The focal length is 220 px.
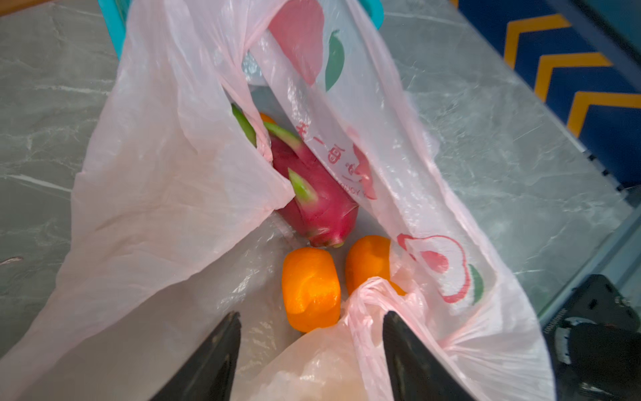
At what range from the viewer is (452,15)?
16.07 inches

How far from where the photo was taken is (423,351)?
0.231ft

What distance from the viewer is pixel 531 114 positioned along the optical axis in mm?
366

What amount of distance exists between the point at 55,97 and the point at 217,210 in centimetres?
36.6

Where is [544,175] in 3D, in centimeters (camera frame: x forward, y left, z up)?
(33.8, -34.9, 3.0)

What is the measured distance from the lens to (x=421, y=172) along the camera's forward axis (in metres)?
0.138

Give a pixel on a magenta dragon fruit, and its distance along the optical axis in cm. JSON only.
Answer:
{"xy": [319, 201], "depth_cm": 20.2}

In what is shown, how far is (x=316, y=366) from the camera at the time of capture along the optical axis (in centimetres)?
15.2

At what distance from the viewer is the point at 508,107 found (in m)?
0.365

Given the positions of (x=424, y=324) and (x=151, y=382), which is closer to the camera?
(x=424, y=324)

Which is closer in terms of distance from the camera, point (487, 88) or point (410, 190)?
point (410, 190)

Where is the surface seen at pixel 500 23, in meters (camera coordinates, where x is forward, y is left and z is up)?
(0.429, -0.360, 0.309)

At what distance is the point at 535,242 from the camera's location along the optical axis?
0.308 meters

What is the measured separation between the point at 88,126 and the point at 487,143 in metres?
0.557

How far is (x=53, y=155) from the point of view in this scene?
273mm

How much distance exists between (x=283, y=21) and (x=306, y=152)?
9.1 centimetres

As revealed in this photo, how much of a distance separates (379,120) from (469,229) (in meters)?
0.084

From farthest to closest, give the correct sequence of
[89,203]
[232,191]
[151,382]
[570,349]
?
[570,349]
[151,382]
[89,203]
[232,191]
